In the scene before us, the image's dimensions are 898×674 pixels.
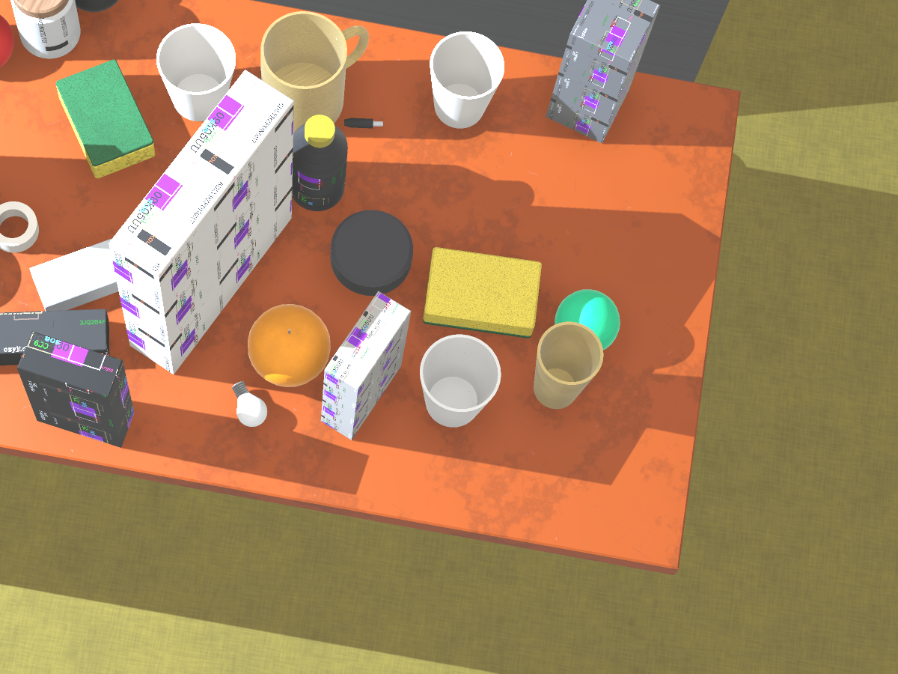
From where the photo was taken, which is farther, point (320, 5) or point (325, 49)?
point (320, 5)

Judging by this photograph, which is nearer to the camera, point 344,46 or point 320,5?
point 344,46

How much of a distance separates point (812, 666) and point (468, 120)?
0.931 meters

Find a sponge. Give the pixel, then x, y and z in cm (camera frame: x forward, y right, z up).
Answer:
[482,293], at (211.5, 3.4, 4.5)

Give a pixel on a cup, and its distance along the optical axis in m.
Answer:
(465, 77), 2.211 m

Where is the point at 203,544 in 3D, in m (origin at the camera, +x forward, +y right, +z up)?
(2.661, -0.317, -0.268)

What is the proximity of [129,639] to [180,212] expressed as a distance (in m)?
0.928

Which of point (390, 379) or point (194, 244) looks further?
point (390, 379)

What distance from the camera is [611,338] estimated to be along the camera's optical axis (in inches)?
82.62

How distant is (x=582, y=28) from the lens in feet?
6.694

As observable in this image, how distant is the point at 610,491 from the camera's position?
6.866ft

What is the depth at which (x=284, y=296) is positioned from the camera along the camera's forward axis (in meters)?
2.133

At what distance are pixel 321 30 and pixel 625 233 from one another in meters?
0.384

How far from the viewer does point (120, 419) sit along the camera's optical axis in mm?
2010

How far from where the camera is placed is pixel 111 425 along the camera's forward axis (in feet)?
6.550

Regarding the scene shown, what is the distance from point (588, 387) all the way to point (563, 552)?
17.3 cm

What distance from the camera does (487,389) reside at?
6.776ft

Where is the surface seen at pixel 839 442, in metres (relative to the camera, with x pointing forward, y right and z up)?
(2.775, 0.525, -0.142)

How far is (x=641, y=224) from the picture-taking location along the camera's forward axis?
2191 millimetres
